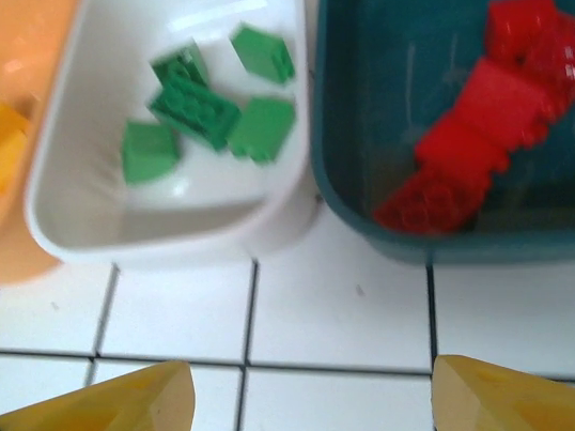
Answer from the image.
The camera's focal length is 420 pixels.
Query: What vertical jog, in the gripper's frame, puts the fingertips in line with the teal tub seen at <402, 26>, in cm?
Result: up: 6.6 cm
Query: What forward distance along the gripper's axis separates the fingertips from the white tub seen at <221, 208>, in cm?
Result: 18.2 cm
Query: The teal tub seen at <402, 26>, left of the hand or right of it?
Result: right
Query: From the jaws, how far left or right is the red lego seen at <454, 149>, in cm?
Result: right: 7.9 cm
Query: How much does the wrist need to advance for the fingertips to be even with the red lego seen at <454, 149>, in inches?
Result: 6.0 in
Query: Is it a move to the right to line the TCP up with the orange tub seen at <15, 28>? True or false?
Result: false
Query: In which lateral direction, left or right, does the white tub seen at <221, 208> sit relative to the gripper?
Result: left
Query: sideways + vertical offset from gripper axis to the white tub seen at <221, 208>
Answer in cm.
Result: left: 5.4 cm, then down: 3.9 cm
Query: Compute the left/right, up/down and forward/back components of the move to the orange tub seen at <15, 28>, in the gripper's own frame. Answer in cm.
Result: left: 25.1 cm, then up: 6.4 cm, then forward: 33.1 cm
